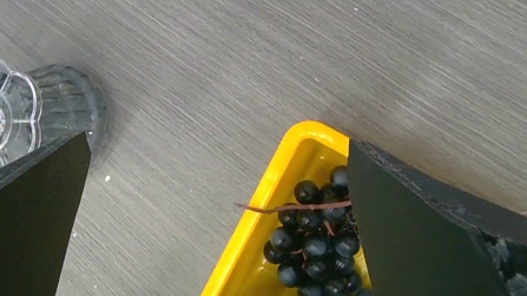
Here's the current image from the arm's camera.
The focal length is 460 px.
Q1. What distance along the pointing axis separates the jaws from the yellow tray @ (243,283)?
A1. 33 millimetres

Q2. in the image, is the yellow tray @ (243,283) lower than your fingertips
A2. yes

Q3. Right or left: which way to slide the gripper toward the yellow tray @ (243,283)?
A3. right

